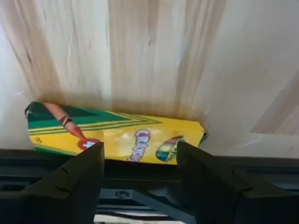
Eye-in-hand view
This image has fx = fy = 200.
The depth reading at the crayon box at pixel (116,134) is 4 in.
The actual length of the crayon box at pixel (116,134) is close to 4 in.
